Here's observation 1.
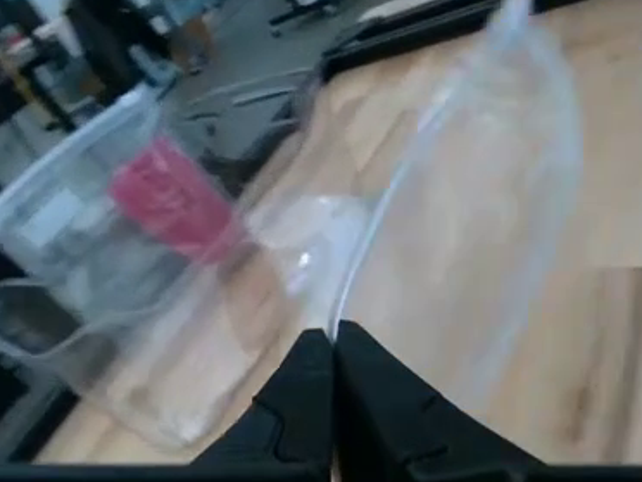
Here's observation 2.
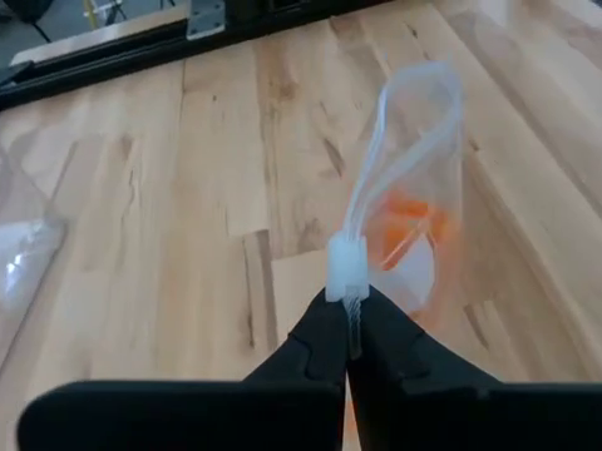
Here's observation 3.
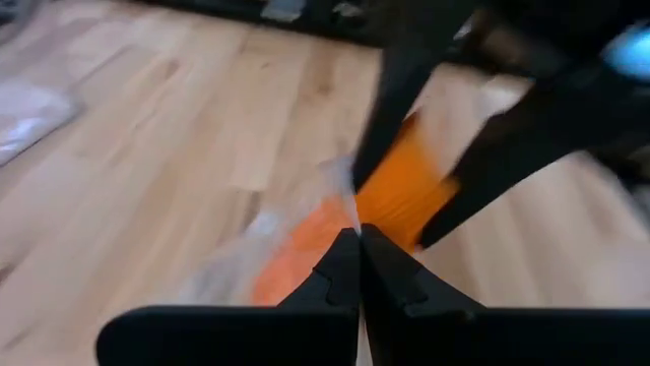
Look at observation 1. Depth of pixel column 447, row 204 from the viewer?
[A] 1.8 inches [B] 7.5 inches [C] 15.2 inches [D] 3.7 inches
[C]
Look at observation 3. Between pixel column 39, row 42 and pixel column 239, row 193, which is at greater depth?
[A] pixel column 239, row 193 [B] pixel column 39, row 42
[B]
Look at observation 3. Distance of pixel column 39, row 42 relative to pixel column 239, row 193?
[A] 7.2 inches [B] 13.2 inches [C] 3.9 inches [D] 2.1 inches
[B]
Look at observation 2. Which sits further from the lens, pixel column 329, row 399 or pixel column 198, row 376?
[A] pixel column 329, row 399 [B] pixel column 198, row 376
[B]
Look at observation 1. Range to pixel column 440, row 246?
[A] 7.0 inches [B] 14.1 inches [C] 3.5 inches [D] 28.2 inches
[B]
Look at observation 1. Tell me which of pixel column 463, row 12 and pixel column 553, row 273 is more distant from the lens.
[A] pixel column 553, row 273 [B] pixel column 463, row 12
[B]
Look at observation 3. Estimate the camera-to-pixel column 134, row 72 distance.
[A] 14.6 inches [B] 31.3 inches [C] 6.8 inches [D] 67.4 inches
[A]
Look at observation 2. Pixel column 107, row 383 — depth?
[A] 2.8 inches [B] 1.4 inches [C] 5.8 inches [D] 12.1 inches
[B]
